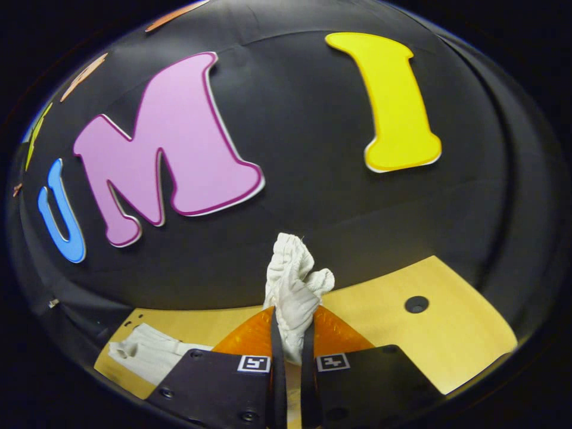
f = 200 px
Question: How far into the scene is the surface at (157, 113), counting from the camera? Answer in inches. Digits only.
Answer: 8.0

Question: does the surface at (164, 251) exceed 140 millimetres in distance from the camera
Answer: yes

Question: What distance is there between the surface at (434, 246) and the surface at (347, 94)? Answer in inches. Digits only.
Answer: 16.8

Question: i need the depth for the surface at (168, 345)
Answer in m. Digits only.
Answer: 0.307

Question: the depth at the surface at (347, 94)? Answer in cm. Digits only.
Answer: 21.9

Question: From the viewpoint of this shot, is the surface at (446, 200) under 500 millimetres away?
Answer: yes

